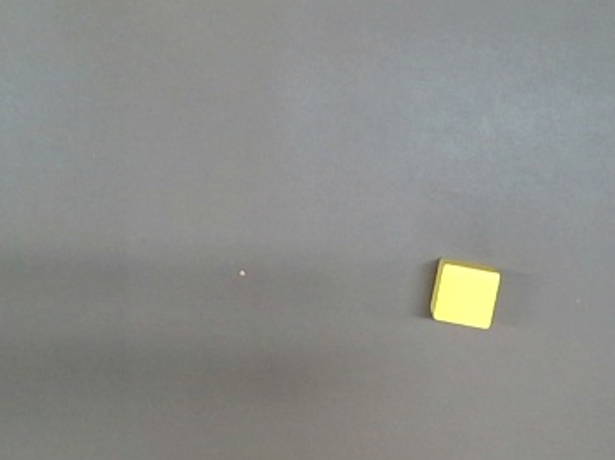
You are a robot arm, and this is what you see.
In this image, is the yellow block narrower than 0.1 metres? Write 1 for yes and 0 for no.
1
